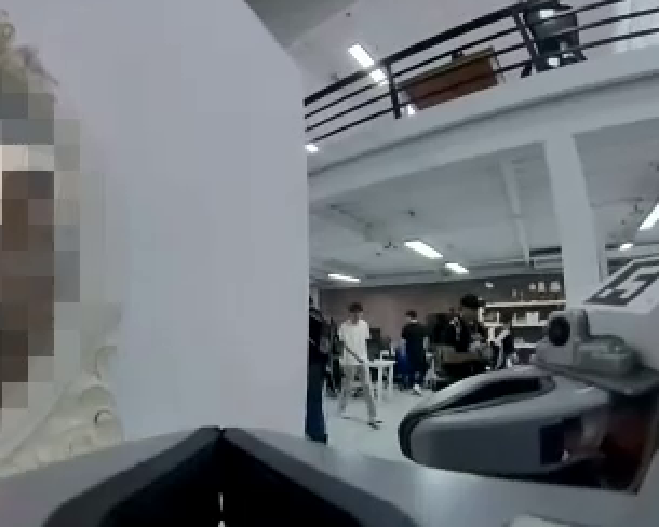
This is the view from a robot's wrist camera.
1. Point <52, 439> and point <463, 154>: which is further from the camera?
point <463, 154>
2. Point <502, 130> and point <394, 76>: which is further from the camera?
point <394, 76>
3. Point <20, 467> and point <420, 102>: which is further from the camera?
point <420, 102>
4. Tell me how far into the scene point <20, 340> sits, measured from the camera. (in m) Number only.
0.34
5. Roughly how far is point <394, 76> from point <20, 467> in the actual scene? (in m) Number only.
3.88
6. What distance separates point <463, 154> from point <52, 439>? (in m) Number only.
3.07
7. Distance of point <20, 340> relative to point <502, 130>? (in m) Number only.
3.04
